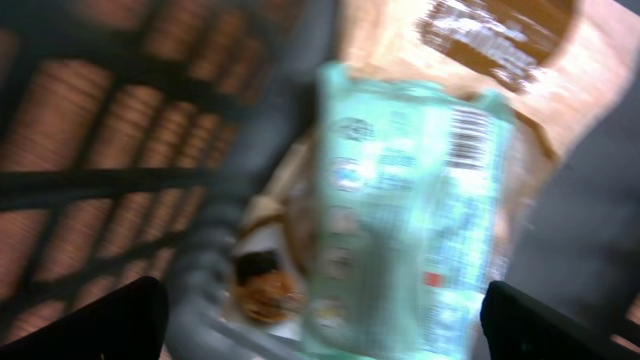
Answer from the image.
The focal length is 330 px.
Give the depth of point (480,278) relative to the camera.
About 12.8 centimetres.
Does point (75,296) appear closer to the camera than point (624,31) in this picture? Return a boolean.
True
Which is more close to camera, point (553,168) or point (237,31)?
Point (237,31).
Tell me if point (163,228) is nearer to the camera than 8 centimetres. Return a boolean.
False
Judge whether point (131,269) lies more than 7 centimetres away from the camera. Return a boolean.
True
